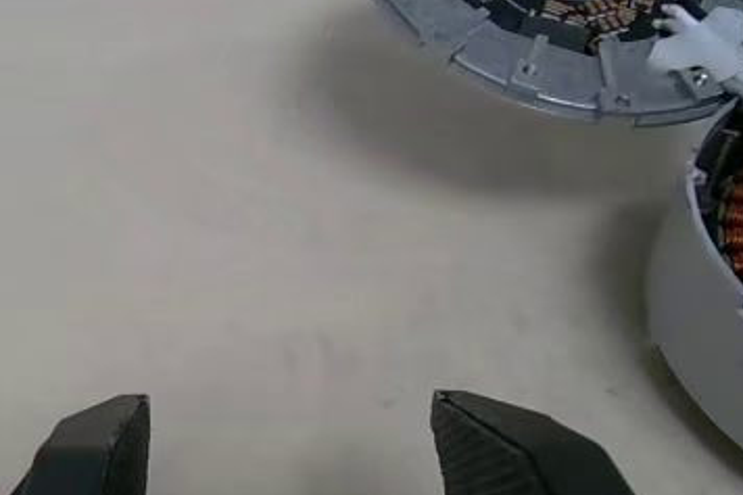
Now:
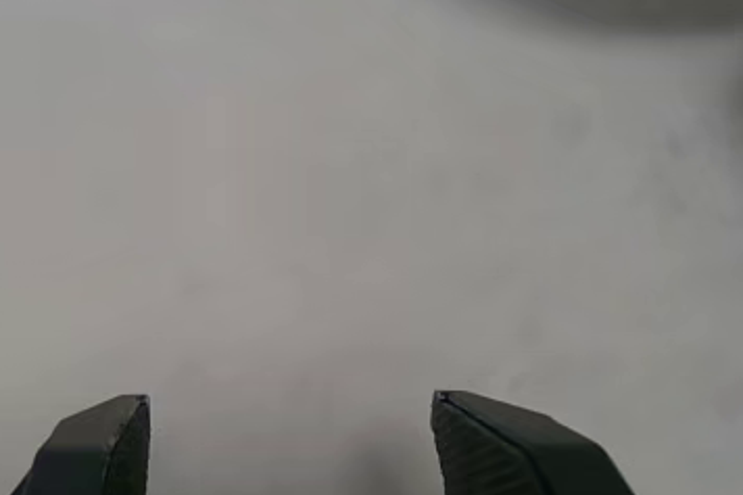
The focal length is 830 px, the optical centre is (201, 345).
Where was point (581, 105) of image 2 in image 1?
[436, 272]
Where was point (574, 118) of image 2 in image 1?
[430, 285]
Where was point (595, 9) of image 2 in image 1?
[455, 174]
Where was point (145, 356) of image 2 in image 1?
out of view
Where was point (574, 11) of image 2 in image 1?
[436, 175]
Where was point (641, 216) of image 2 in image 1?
[486, 390]
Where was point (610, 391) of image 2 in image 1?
out of view
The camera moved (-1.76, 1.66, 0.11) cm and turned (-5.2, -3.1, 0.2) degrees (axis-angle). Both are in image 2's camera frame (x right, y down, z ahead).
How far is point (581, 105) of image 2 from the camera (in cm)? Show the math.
Match in image 1: (436, 272)
Lens distortion: small
Corrected for the turn = (436, 272) rotated by (5.2, 3.1, -0.2) degrees = (488, 192)
Shift in x = 488 - 581 = -93 px
Pixels from centre = 488 - 201 = 287 px
Depth = (focal length * move right - pixels from centre * move ahead) / shift = (830 * (-1.76) - 287 * 0.11) / (-93) = (-1460.8 - 31.57) / (-93) = -1492.37 / (-93) = 16.0 cm
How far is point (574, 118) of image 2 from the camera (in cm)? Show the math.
Match in image 1: (430, 285)
Lens distortion: small
Corrected for the turn = (430, 285) rotated by (5.2, 3.1, -0.2) degrees = (482, 206)
Shift in x = 482 - 574 = -92 px
Pixels from centre = 482 - 201 = 281 px
Depth = (focal length * move right - pixels from centre * move ahead) / shift = (830 * (-1.76) - 281 * 0.11) / (-92) = (-1460.8 - 30.91) / (-92) = -1491.71 / (-92) = 16.2 cm
